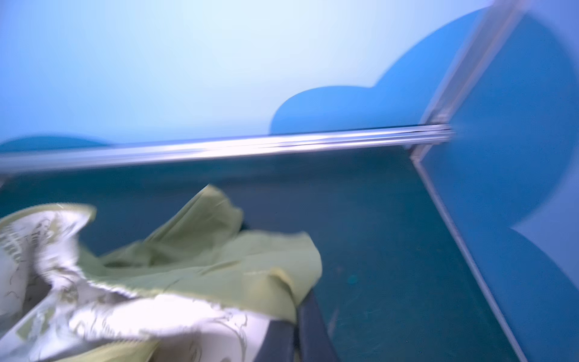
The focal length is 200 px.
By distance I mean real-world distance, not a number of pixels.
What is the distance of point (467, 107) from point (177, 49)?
0.566 metres

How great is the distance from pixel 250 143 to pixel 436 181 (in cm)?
46.6

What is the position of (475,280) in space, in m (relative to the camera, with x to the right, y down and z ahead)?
(0.354, 0.203, 0.391)

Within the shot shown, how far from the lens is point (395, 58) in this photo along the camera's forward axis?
371 mm

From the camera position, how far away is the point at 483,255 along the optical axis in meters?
0.395

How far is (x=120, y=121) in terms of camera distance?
18.43 inches

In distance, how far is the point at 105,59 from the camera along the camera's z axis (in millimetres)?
364

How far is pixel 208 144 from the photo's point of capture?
48.7 cm

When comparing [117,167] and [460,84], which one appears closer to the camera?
[460,84]

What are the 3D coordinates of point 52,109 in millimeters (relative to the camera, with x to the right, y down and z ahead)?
(-522, -119, 442)

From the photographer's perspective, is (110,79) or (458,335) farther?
(110,79)

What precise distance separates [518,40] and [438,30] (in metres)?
0.114

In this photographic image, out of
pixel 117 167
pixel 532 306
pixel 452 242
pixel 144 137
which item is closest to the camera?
pixel 532 306

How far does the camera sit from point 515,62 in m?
0.322

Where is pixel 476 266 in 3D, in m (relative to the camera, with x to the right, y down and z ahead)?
(0.369, 0.185, 0.404)

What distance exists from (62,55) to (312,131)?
48.9 centimetres

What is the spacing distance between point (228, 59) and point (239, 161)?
0.265 meters

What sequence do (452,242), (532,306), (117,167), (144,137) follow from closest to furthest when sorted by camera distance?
(532,306), (452,242), (144,137), (117,167)

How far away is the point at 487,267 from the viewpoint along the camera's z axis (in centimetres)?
38.8

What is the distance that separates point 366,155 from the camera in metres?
0.570

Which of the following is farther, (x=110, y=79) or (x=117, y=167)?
(x=117, y=167)

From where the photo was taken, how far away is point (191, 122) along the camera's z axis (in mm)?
475

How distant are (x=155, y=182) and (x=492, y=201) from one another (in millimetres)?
757
